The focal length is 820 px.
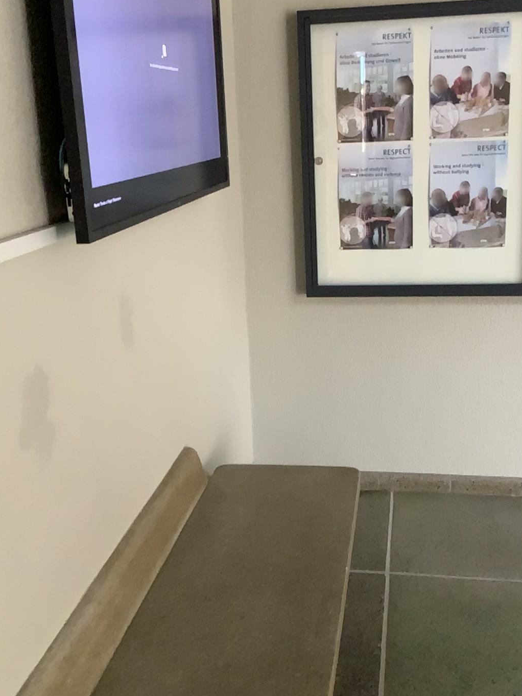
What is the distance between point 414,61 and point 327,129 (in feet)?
1.40

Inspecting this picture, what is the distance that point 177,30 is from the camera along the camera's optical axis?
7.18 ft

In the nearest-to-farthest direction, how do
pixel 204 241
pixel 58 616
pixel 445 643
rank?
pixel 58 616, pixel 445 643, pixel 204 241

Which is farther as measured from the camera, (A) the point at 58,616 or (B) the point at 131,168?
(B) the point at 131,168

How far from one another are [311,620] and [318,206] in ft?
5.96

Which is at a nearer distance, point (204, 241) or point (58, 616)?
point (58, 616)

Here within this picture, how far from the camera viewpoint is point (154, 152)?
6.56 feet

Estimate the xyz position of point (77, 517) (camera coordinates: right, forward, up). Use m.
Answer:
(-0.40, 1.82, -0.37)

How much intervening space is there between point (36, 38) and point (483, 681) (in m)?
2.05

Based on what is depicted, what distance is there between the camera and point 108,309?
1.99 metres

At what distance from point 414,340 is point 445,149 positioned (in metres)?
0.80

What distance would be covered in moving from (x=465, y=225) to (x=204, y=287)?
1127mm

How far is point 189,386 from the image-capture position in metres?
2.67

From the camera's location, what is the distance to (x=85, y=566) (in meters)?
1.88

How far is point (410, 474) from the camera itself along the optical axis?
357 centimetres

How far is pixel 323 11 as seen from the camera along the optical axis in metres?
3.08

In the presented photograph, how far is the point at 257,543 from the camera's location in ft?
7.54

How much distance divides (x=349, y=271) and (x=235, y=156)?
670 mm

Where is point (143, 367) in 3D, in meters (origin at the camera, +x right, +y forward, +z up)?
(-0.32, 2.24, -0.05)

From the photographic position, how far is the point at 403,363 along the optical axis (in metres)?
3.45

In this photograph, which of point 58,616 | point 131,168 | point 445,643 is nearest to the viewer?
point 58,616

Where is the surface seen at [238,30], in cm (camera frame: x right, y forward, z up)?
(-9, 319, 126)
